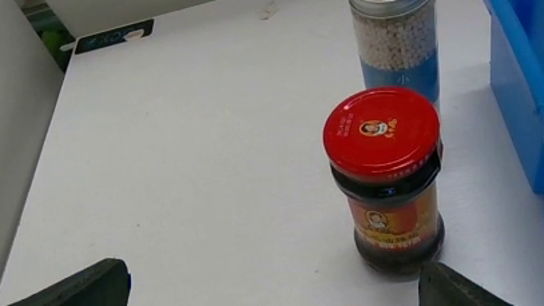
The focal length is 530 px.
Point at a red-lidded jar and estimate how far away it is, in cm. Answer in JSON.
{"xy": [381, 134], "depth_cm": 29.4}
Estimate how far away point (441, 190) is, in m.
0.421
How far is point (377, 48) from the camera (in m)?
0.371
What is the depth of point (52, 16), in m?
0.707
